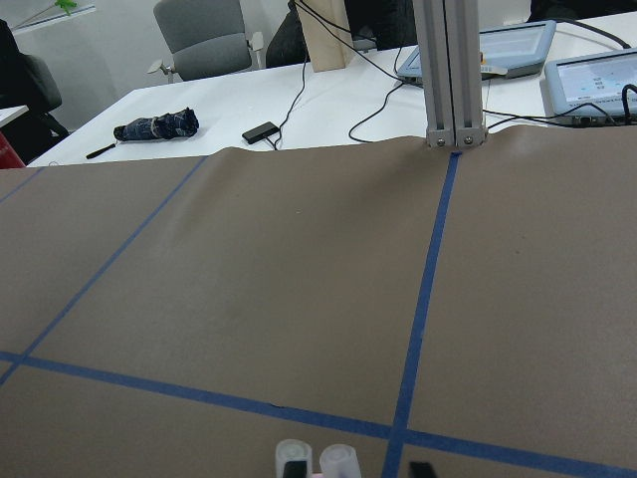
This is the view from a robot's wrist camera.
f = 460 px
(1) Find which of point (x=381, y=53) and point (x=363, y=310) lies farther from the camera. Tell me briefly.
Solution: I think point (x=381, y=53).
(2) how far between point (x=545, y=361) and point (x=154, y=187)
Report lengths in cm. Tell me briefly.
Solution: It comes to 59.1 cm.
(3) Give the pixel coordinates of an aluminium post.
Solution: (x=450, y=70)
